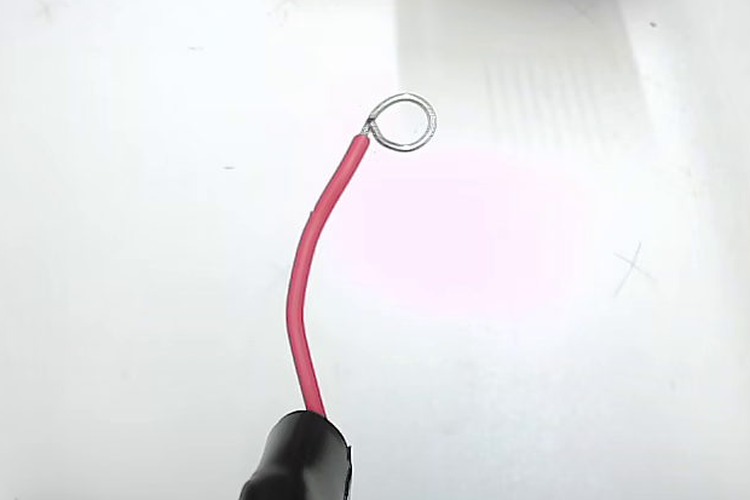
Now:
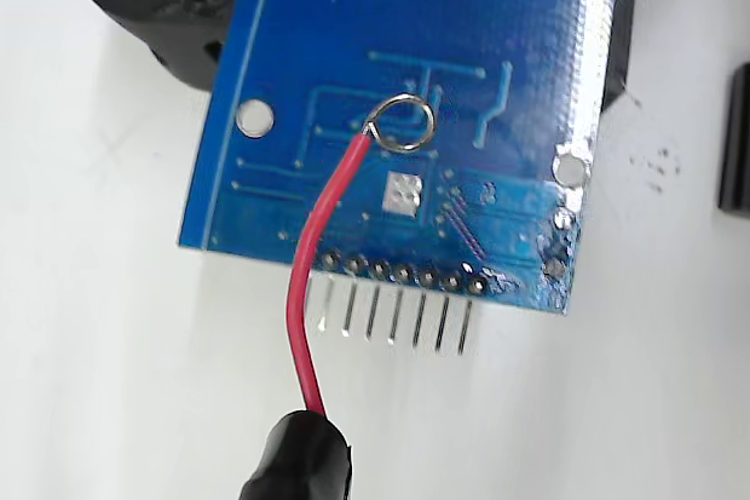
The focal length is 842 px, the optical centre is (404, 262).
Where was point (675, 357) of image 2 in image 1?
out of view
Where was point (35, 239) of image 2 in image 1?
[217, 65]
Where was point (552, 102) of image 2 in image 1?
out of view
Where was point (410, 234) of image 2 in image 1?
out of view
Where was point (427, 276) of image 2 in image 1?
out of view
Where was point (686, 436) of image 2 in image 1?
out of view
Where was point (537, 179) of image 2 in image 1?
out of view
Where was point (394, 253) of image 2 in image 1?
out of view
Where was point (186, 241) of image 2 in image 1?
out of view
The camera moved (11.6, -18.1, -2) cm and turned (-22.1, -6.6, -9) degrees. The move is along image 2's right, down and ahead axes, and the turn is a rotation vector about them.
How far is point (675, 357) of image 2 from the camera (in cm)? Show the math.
Same point in image 1: out of view, so can't triangulate
Depth by eye ≈ 26.0 cm
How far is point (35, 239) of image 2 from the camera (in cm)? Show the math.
Same point in image 1: (217, 65)
Lens distortion: too large to triangulate
Depth by eye ≈ 27.3 cm
